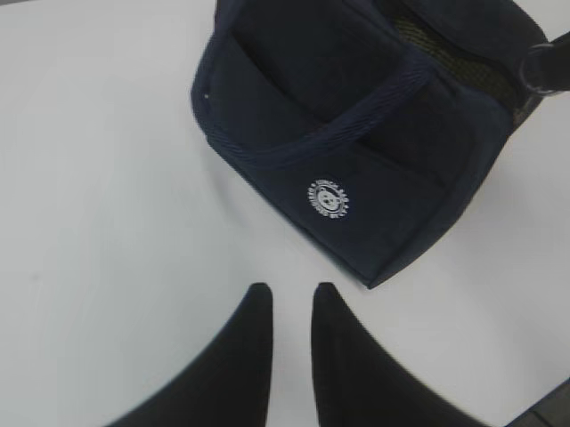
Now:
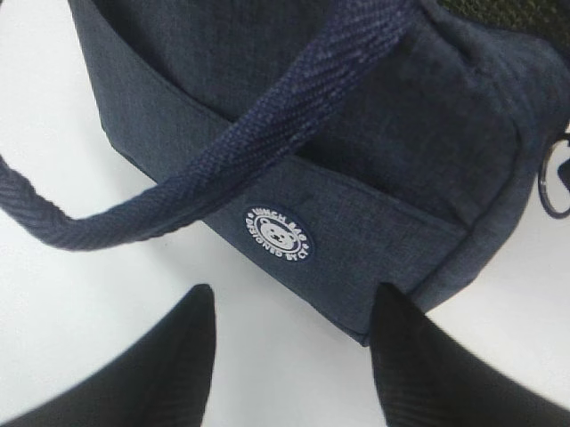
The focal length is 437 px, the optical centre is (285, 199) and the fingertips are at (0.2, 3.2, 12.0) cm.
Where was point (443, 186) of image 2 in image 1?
[435, 163]
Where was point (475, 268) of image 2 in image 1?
[450, 217]
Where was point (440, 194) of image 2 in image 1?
[433, 168]
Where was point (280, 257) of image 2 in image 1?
[326, 216]
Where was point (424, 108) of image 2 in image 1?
[431, 117]
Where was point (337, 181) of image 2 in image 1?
[376, 159]
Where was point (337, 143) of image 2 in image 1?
[382, 134]
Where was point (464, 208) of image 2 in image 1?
[446, 177]
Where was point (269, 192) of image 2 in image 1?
[331, 167]
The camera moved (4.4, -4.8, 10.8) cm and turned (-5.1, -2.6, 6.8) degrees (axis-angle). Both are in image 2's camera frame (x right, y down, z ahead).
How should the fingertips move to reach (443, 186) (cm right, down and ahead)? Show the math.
Same point in image 1: (435, 163)
Lens distortion: small
Without the rotation = (435, 163) rotated by (5.1, 2.6, -6.8) degrees = (452, 103)
Parallax in y = 103 - 186 = -83 px
Pixels from centre = 103 - 199 = -96 px
Depth = (focal length * move down - pixels from centre * move ahead) / parallax = (437 * (-4.8) - (-96) * 10.8) / (-83) = (-2097.6 - (-1036.8)) / (-83) = -1060.8 / (-83) = 12.8 cm
Right of the camera = (x - centre x) * depth / focal length = (443 - 285) * 12.8 / 437 = 4.6 cm
Down from the camera = (y - centre y) * depth / focal length = (186 - 199) * 12.8 / 437 = -0.4 cm
Offset = (right, down, depth) - fingertips = (4.6, -0.4, 12.8) - (0.2, 3.2, 12.0) = (4.4, -3.6, 0.8) cm
Between the fingers? no
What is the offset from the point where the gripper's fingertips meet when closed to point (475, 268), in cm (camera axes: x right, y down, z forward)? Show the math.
Same point in image 1: (450, 217)
Lens distortion: small
Without the rotation = (450, 217) rotated by (5.1, 2.6, -6.8) degrees = (472, 157)
Parallax in y = 157 - 268 = -111 px
Pixels from centre = 157 - 199 = -42 px
Depth = (focal length * move down - pixels from centre * move ahead) / parallax = (437 * (-4.8) - (-42) * 10.8) / (-111) = (-2097.6 - (-453.6)) / (-111) = -1644 / (-111) = 14.8 cm
Right of the camera = (x - centre x) * depth / focal length = (475 - 285) * 14.8 / 437 = 6.4 cm
Down from the camera = (y - centre y) * depth / focal length = (268 - 199) * 14.8 / 437 = 2.3 cm
Offset = (right, down, depth) - fingertips = (6.4, 2.3, 14.8) - (0.2, 3.2, 12.0) = (6.2, -0.9, 2.8) cm
Between the fingers? no
